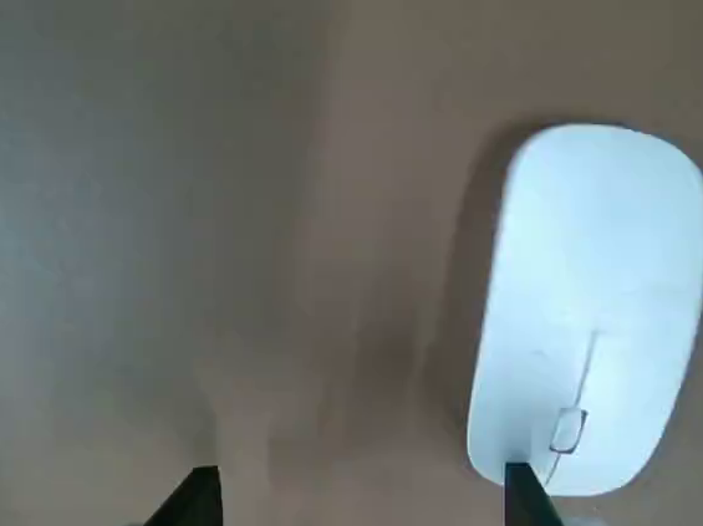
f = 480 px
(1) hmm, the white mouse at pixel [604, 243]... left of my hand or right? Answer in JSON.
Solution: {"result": "right"}
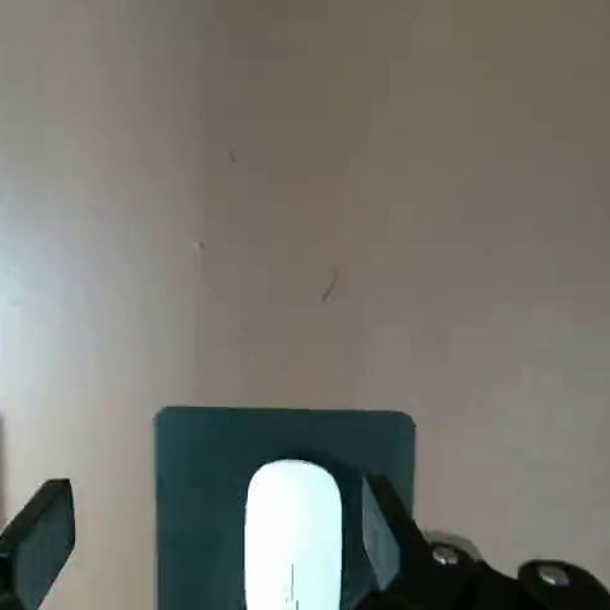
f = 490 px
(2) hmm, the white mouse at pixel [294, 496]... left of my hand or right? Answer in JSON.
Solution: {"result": "right"}
